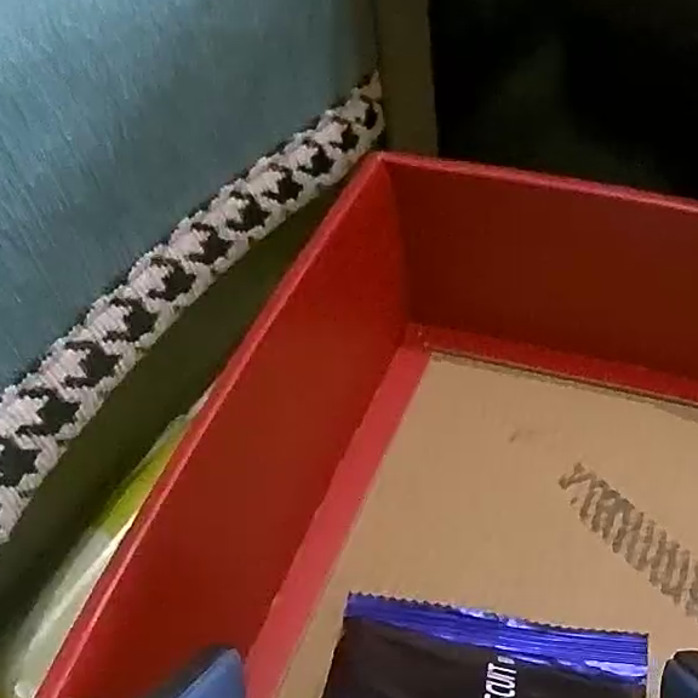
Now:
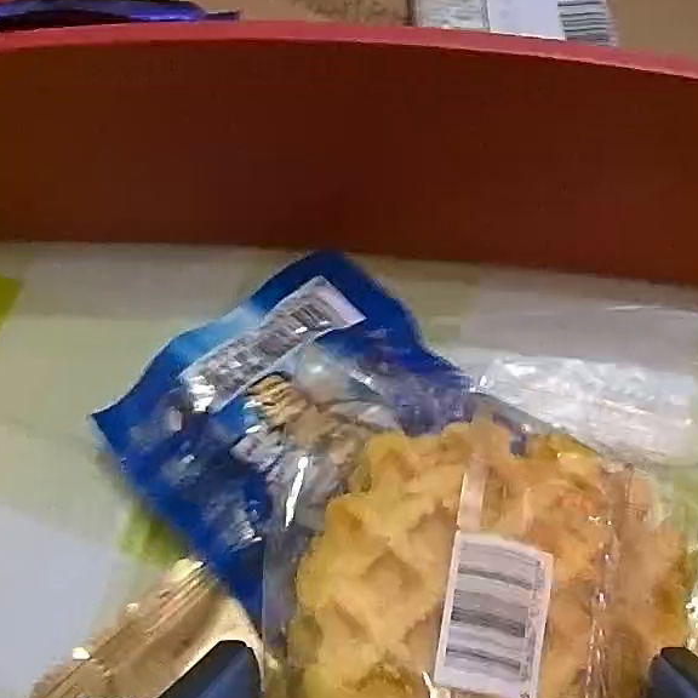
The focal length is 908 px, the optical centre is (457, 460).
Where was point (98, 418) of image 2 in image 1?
out of view
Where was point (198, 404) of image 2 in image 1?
out of view
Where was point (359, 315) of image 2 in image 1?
out of view
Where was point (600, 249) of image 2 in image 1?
out of view
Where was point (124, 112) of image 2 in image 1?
out of view
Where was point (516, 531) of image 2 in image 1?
out of view
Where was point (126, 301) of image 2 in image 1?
out of view
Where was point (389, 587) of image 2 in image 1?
out of view
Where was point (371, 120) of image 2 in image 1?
out of view
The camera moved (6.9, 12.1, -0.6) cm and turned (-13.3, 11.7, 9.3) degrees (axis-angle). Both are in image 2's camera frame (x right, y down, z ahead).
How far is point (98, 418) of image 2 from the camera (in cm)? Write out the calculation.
Match in image 1: out of view, so can't triangulate
Depth ≈ 19.0 cm
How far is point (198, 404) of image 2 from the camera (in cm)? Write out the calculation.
Match in image 1: out of view, so can't triangulate
Depth ≈ 18.5 cm
